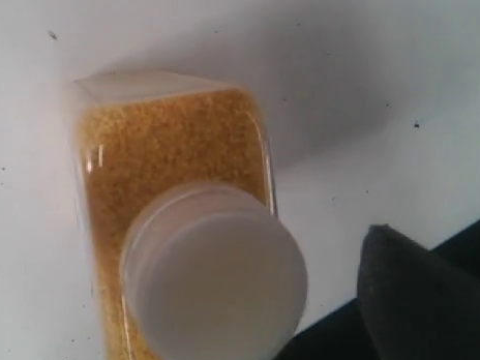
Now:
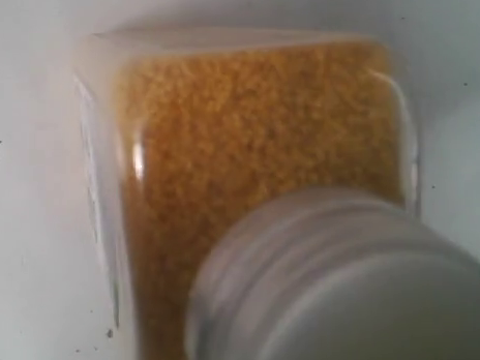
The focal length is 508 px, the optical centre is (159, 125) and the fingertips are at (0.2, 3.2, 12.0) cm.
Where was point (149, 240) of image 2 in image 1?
[102, 223]
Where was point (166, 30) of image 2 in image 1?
[122, 79]
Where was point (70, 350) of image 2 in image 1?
[66, 340]
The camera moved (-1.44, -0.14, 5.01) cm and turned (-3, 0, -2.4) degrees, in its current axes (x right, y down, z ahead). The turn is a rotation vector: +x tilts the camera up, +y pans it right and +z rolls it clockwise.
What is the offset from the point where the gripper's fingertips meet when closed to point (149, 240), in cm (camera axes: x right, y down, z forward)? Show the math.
Same point in image 1: (102, 223)
Lens distortion: small
Corrected for the turn = (102, 223) rotated by (3, 0, 2.4) degrees = (99, 193)
Disparity in x = 99 - 149 = -50 px
Pixels from centre = 99 - 159 = -60 px
Depth = (focal length × move right - pixels from centre × move ahead) / disparity = (508 × (-1.44) - (-60) × 5.01) / (-50) = (-731.52 - (-300.6)) / (-50) = -430.92 / (-50) = 8.6 cm
Right of the camera = (x - centre x) × depth / focal length = (149 - 159) × 8.6 / 508 = -0.2 cm
Down from the camera = (y - centre y) × depth / focal length = (240 - 125) × 8.6 / 508 = 1.9 cm
From the fingertips = (right, down, depth) - fingertips = (-0.2, 1.9, 8.6) - (0.2, 3.2, 12.0) = (-0.4, -1.3, -3.4) cm
Would closing now pinch that exact spot? no
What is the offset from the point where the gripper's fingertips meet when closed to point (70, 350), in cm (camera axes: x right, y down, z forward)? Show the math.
Same point in image 1: (66, 340)
Lens distortion: small
Corrected for the turn = (66, 340) rotated by (3, 0, 2.4) degrees = (60, 305)
Disparity in y = 305 - 350 = -45 px
Pixels from centre = 305 - 125 = 180 px
Depth = (focal length × move down - pixels from centre × move ahead) / disparity = (508 × (-0.14) - 180 × 5.01) / (-45) = (-71.12 - 901.8) / (-45) = -972.92 / (-45) = 21.6 cm
Right of the camera = (x - centre x) × depth / focal length = (70 - 159) × 21.6 / 508 = -3.8 cm
Down from the camera = (y - centre y) × depth / focal length = (350 - 125) × 21.6 / 508 = 9.6 cm
From the fingertips = (right, down, depth) - fingertips = (-3.8, 9.6, 21.6) - (0.2, 3.2, 12.0) = (-4.0, 6.4, 9.6) cm
Would closing now pinch that exact spot? no
